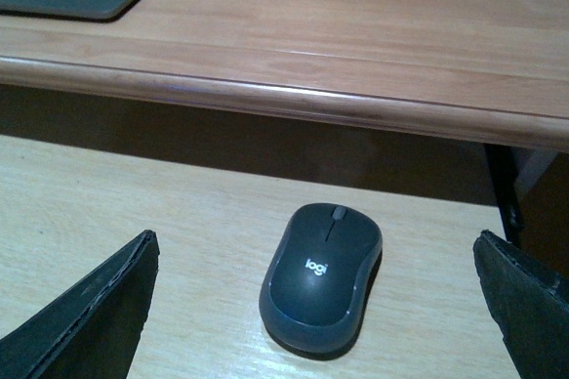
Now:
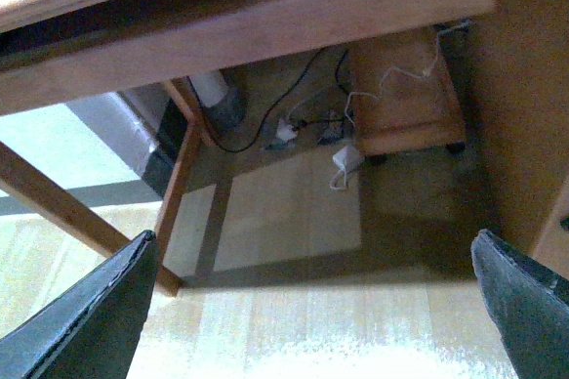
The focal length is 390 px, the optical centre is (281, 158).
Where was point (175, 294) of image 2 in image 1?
hidden
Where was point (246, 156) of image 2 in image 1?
hidden
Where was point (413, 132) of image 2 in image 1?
hidden
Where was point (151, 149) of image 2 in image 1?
hidden
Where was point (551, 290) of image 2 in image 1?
on the gripper
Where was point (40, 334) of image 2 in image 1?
on the gripper
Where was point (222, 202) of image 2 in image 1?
hidden
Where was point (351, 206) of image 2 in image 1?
hidden
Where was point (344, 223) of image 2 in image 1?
hidden
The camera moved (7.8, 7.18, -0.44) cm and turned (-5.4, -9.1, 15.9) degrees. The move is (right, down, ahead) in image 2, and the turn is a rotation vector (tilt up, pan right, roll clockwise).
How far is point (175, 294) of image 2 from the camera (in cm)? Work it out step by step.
Same point in image 1: hidden, so can't triangulate
Depth by eye ≈ 99.2 cm
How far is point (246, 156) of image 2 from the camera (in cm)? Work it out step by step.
Same point in image 1: hidden, so can't triangulate
Depth by eye ≈ 122.4 cm
